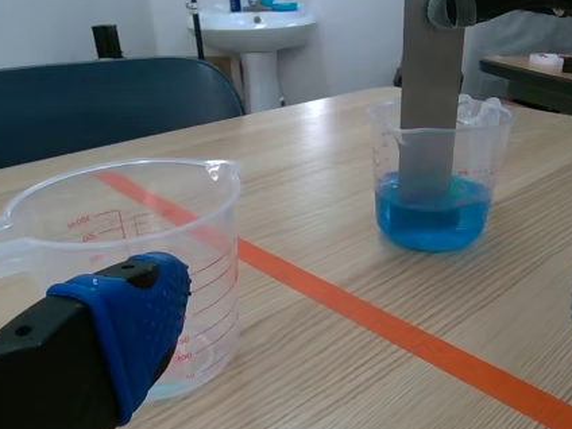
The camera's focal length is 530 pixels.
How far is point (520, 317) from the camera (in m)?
0.293
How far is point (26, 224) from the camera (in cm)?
21.1
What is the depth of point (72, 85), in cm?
61.1
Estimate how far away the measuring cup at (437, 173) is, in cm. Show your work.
Real span ≈ 7.8 cm
Opposite edges: (375, 177), (497, 170)
Span in the image = √((497 − 375)² + (177 − 170)²) = 122 px
Distance = focal length × real span ÷ span in the image = 530 × 7.8 ÷ 122 = 33.9 cm
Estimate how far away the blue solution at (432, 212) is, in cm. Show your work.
Real span ≈ 7.3 cm
Opposite edges: (377, 210), (486, 215)
Span in the image = √((486 − 377)² + (215 − 210)²) = 109 px
Distance = focal length × real span ÷ span in the image = 530 × 7.3 ÷ 109 = 35.5 cm
